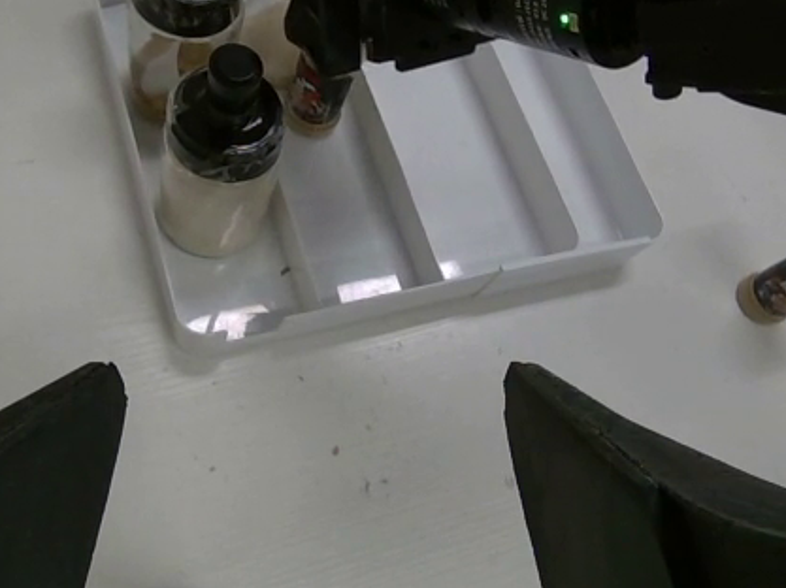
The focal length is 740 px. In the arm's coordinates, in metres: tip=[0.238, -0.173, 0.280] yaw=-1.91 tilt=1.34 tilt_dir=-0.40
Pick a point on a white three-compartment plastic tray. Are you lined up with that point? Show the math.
White three-compartment plastic tray: at (532, 185)
Where the gripper would land if lowered vertically: (205, 543)
Gap right in the image ~ 0.206 m
Gap up in the image ~ 0.241 m
Image right, in the arm's axes = (cos(yaw), sin(yaw)) = (cos(-1.91), sin(-1.91)) = (-0.333, -0.943)
Image up, in the arm's axes = (-sin(yaw), cos(yaw)) = (0.943, -0.333)
Move = gap right * image right + gap up * image up = 0.206 * (-0.333, -0.943) + 0.241 * (0.943, -0.333) = (0.159, -0.275) m
Target = tip + move = (0.238, -0.173) + (0.159, -0.275) = (0.397, -0.448) m
Length of the move = sqrt(0.159**2 + (-0.275)**2) = 0.318 m
Lined up (within 0.02 m)? 0.318 >= 0.02, so no
